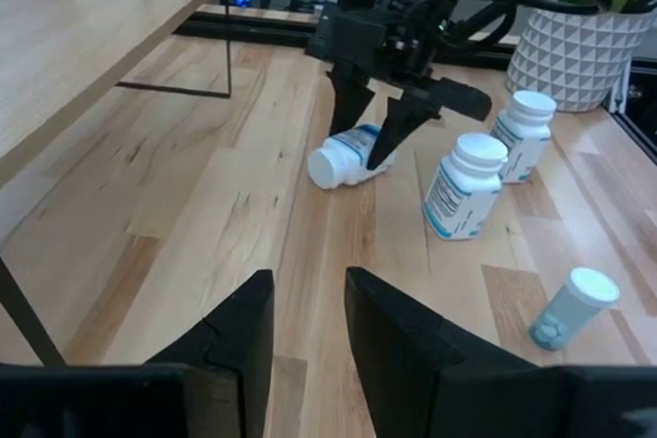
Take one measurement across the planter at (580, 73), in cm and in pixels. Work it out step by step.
Actual size: about 12.3 cm
Edge pixels: (580, 111), (582, 17)
Size in pixels = sqrt((582 - 580)^2 + (111 - 17)^2) = 94 px
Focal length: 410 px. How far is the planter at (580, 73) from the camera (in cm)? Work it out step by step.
Depth = focal length * actual size / size in pixels = 410 * 12.3 / 94 = 53.6 cm
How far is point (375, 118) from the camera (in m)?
0.520
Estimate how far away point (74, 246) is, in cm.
33.7
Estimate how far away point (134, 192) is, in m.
0.392
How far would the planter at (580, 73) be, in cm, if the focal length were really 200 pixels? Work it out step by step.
Depth = focal length * actual size / size in pixels = 200 * 12.3 / 94 = 26.2 cm
